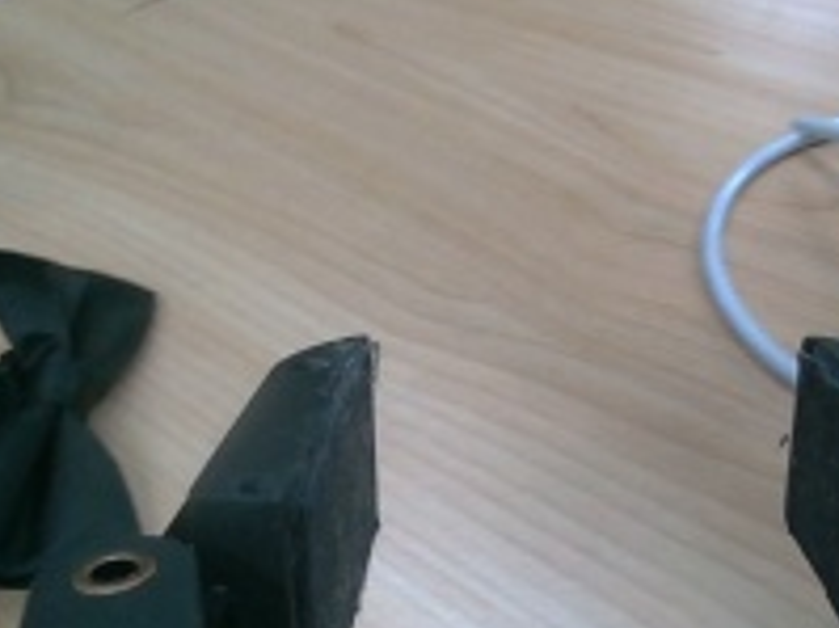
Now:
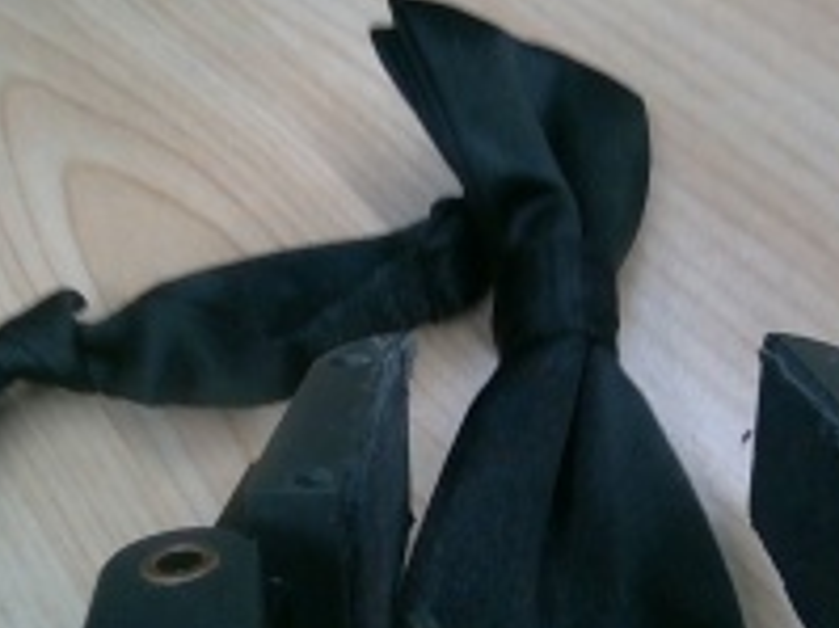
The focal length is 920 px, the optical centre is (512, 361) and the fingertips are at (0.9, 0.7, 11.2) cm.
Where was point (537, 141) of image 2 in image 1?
[56, 315]
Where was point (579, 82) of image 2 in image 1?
[101, 286]
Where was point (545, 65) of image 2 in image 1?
[81, 280]
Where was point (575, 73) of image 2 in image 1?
[99, 281]
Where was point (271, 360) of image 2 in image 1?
out of view
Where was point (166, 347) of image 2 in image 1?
out of view
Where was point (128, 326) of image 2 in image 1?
out of view
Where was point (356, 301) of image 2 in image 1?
out of view
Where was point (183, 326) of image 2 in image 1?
out of view
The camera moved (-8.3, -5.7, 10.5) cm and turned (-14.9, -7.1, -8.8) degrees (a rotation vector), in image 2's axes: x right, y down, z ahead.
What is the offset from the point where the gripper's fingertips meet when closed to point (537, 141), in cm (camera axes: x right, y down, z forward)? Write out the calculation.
Match in image 1: (56, 315)
Lens distortion: small
Without the rotation = (56, 315) rotated by (14.9, 7.1, 8.8) degrees = (200, 13)
Disparity in x = 200 - 537 = -337 px
Pixels from centre = 200 - 512 = -312 px
Depth = (focal length * move right - pixels from centre * move ahead) / disparity = (920 * (-8.3) - (-312) * 10.5) / (-337) = (-7636 - (-3276)) / (-337) = -4360 / (-337) = 12.9 cm
Right of the camera = (x - centre x) * depth / focal length = (537 - 512) * 12.9 / 920 = 0.4 cm
Down from the camera = (y - centre y) * depth / focal length = (141 - 361) * 12.9 / 920 = -3.1 cm
Offset = (right, down, depth) - fingertips = (0.4, -3.1, 12.9) - (0.9, 0.7, 11.2) = (-0.5, -3.8, 1.7) cm
Between the fingers? no
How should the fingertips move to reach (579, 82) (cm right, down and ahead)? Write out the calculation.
Match in image 1: (101, 286)
Lens distortion: small
Without the rotation = (101, 286) rotated by (14.9, 7.1, 8.8) degrees = (245, -12)
Disparity in x = 245 - 579 = -334 px
Pixels from centre = 245 - 512 = -267 px
Depth = (focal length * move right - pixels from centre * move ahead) / disparity = (920 * (-8.3) - (-267) * 10.5) / (-334) = (-7636 - (-2803.5)) / (-334) = -4832.5 / (-334) = 14.5 cm
Right of the camera = (x - centre x) * depth / focal length = (579 - 512) * 14.5 / 920 = 1.1 cm
Down from the camera = (y - centre y) * depth / focal length = (82 - 361) * 14.5 / 920 = -4.4 cm
Offset = (right, down, depth) - fingertips = (1.1, -4.4, 14.5) - (0.9, 0.7, 11.2) = (0.2, -5.1, 3.3) cm
Between the fingers? no
